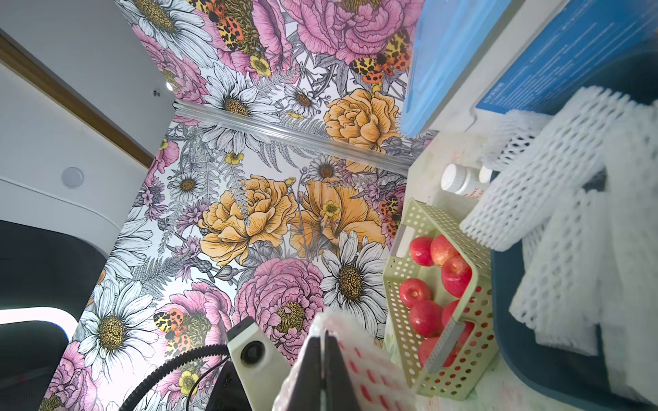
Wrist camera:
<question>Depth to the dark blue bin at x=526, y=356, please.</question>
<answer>0.211 m, roughly.</answer>
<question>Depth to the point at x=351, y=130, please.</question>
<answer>0.813 m, roughly.</answer>
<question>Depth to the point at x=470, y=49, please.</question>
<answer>0.205 m, roughly.</answer>
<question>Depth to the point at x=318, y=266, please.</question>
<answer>0.786 m, roughly.</answer>
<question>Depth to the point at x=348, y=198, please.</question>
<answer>0.857 m, roughly.</answer>
